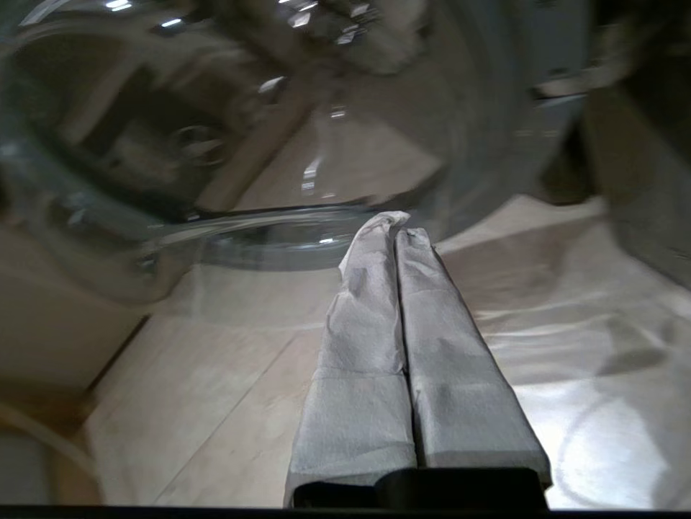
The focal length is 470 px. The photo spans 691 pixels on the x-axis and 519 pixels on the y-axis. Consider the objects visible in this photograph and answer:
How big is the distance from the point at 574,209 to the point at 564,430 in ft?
1.181

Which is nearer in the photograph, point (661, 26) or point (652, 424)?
point (661, 26)

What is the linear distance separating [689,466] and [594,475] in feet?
0.376

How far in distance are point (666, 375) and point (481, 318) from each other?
0.283 meters

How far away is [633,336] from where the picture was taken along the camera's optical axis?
67.6 centimetres

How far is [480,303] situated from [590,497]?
0.333 m

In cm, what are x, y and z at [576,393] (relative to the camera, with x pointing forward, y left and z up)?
(69.4, -34.8, -20.1)

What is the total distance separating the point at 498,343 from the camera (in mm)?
787

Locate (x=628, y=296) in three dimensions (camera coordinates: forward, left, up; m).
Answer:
(0.696, -0.426, -0.056)

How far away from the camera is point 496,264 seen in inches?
32.89

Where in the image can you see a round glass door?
[211, 144]

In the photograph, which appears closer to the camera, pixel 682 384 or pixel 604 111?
pixel 604 111

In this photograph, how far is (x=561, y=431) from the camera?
0.688 m

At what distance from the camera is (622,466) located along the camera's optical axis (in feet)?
2.069

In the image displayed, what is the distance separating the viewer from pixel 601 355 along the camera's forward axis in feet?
2.270

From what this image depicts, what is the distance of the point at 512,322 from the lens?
0.785 meters

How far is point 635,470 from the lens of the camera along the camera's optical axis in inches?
24.46
